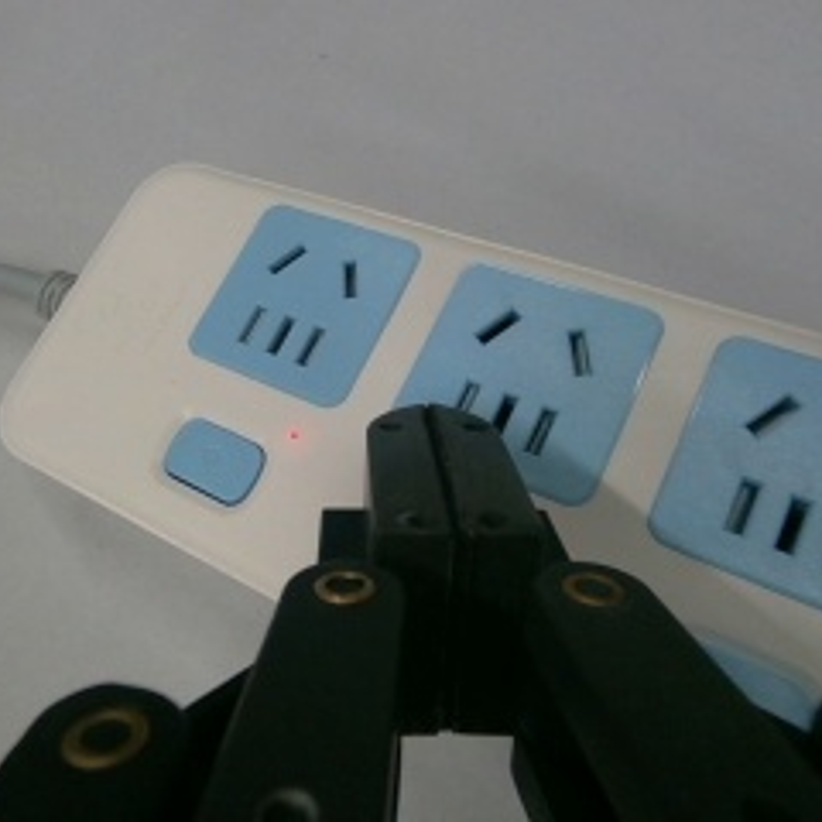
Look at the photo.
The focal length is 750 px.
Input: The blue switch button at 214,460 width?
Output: I'd put it at 1.1 cm.
